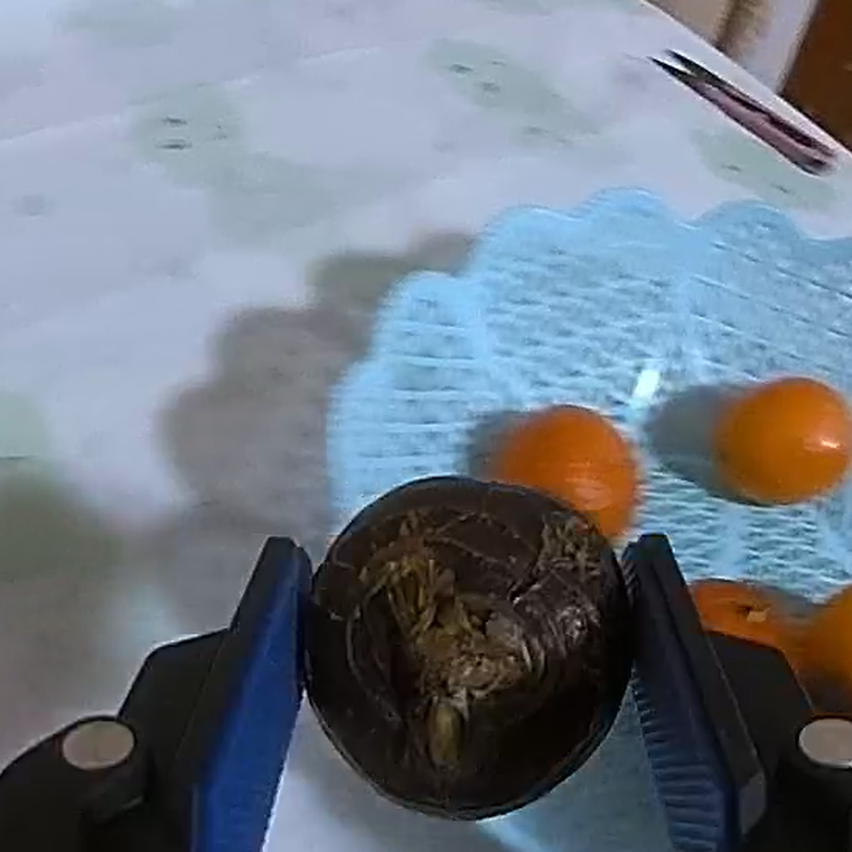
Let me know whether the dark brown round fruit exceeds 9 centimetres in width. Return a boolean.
false

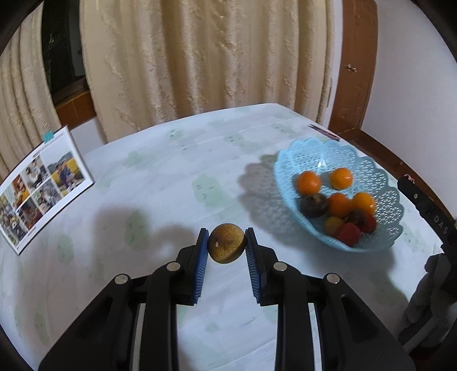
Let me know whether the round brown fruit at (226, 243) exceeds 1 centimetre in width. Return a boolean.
true

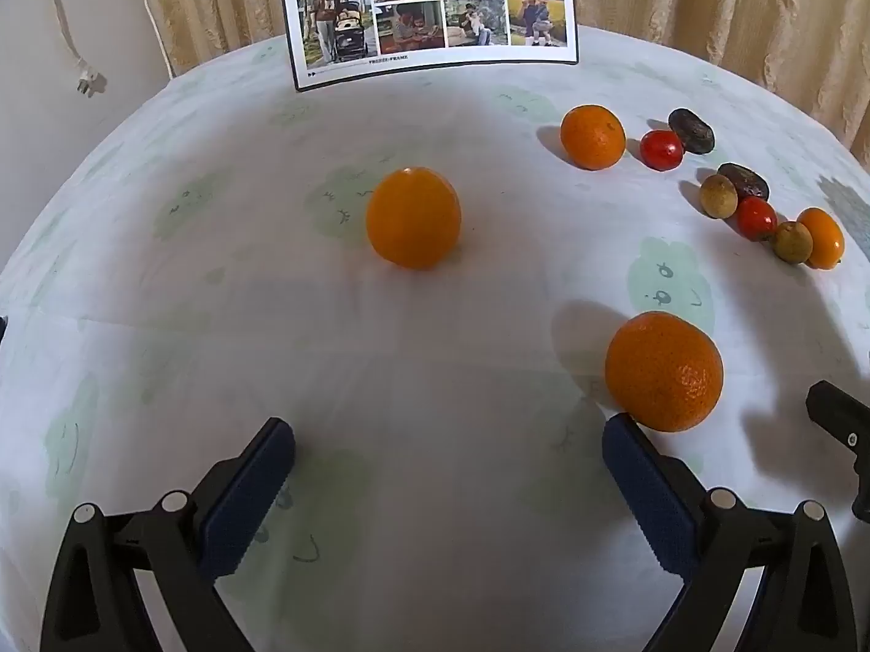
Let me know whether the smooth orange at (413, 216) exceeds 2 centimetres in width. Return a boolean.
true

